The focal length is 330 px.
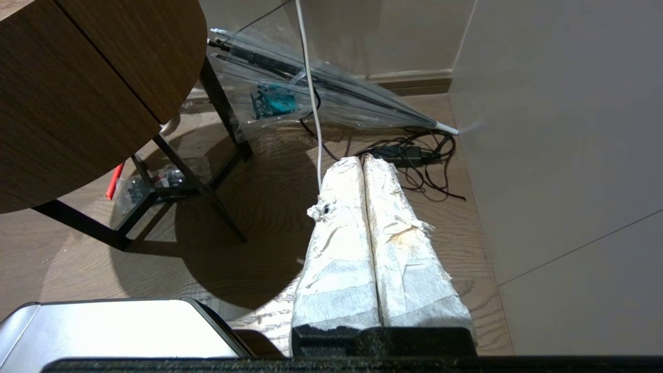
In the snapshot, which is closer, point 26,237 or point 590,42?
point 590,42

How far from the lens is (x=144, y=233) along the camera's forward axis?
770 mm

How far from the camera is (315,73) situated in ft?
2.514

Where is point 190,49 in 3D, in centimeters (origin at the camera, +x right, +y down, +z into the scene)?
(-15.5, -14.9, 35.7)

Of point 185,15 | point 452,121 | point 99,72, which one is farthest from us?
point 452,121

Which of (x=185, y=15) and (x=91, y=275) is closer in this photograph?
(x=185, y=15)

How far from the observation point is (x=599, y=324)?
39.0 centimetres

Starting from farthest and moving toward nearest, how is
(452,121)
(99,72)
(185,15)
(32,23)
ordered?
1. (452,121)
2. (185,15)
3. (99,72)
4. (32,23)

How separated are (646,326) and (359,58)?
69.7 cm

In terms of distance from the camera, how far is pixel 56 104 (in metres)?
0.262

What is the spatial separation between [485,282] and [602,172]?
372 millimetres

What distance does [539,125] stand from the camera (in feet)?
1.604

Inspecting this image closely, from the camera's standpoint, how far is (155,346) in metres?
0.422

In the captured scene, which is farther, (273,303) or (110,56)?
(273,303)

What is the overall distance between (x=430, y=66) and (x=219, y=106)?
0.516 m

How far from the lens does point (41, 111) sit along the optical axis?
0.257 meters

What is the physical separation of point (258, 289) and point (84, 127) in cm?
50.9

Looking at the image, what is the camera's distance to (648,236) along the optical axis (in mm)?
318

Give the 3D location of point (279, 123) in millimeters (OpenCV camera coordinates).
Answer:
(-138, -165, 862)

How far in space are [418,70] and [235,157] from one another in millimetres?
509

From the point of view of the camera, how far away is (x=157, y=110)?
344 mm

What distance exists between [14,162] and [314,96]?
50.9 cm

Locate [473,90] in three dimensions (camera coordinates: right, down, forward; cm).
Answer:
(30.2, -20.8, 71.5)
